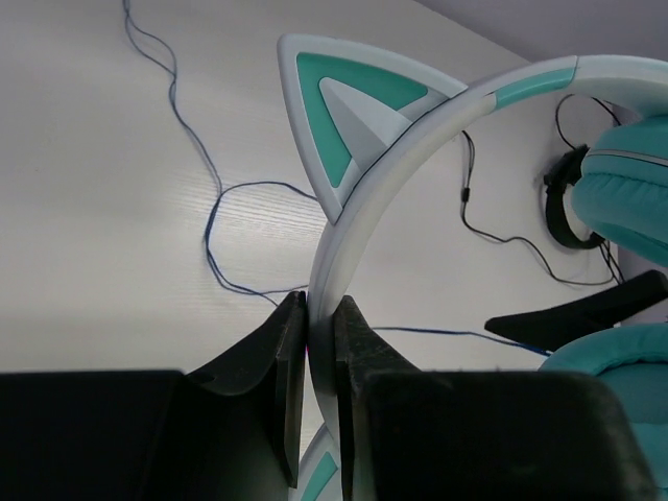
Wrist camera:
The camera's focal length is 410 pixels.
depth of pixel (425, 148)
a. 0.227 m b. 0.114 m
b. 0.114 m
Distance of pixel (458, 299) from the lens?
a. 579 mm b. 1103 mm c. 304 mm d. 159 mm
a. 579 mm
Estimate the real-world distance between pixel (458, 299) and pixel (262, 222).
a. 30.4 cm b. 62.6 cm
a. 30.4 cm
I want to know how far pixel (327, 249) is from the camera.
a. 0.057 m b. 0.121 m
b. 0.121 m
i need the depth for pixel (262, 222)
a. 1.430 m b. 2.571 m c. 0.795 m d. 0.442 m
d. 0.442 m
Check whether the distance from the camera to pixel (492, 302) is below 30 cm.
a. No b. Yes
a. No
